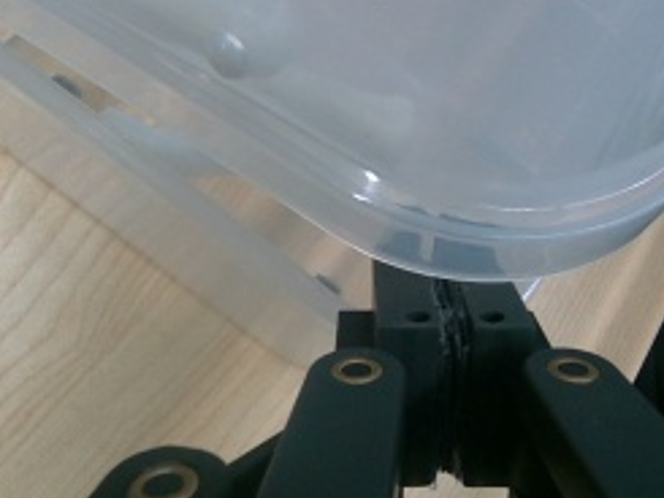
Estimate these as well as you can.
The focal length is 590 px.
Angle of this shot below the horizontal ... 70 deg
